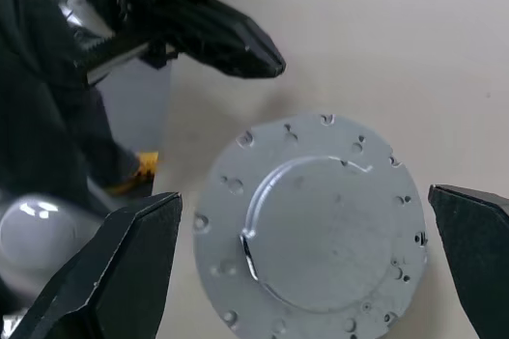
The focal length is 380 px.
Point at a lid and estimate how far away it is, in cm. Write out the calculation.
Pixel: (310, 239)
Endpoints: (197, 268), (421, 209)
Apparent size = √((421 - 197)² + (268 - 209)²) = 232 px
Physical size ≈ 7.9 cm
Depth = focal length · physical size / apparent size = 380 · 7.9 / 232 = 12.9 cm
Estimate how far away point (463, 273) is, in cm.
8.5
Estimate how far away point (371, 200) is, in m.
0.126
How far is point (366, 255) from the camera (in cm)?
12.5
